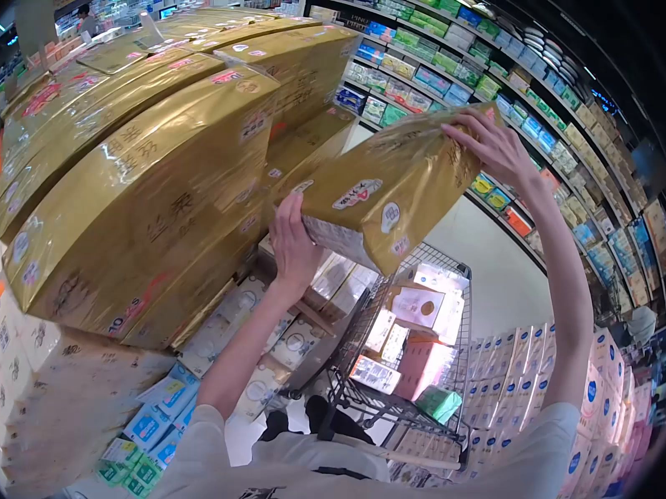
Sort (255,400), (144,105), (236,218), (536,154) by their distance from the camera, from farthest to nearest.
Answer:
(536,154) > (255,400) > (236,218) > (144,105)

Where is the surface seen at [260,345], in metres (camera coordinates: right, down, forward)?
(-0.112, 0.151, 0.368)

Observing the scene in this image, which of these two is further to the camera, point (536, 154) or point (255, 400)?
point (536, 154)

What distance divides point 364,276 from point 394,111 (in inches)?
86.02

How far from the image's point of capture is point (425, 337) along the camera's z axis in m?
0.989

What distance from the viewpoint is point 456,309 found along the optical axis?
946mm

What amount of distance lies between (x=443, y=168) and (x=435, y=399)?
77.5 centimetres

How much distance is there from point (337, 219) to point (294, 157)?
0.372m

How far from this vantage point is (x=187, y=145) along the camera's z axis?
0.217 m

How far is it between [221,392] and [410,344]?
953 mm

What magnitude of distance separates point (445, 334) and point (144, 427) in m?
1.087

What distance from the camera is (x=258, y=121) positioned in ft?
1.007

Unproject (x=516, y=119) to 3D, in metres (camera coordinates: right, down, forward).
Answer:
(1.640, -1.143, 1.601)

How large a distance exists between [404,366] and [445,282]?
41.8 cm

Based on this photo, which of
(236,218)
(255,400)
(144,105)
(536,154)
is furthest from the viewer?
(536,154)

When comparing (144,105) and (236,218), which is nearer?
(144,105)

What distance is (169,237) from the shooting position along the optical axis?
297 mm

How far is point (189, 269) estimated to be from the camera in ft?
1.373

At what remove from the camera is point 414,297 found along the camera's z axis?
39.23 inches

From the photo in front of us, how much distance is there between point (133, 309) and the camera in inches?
11.64

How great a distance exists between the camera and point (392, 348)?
91.1 centimetres

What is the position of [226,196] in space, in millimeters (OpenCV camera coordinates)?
(-169, -86, 380)
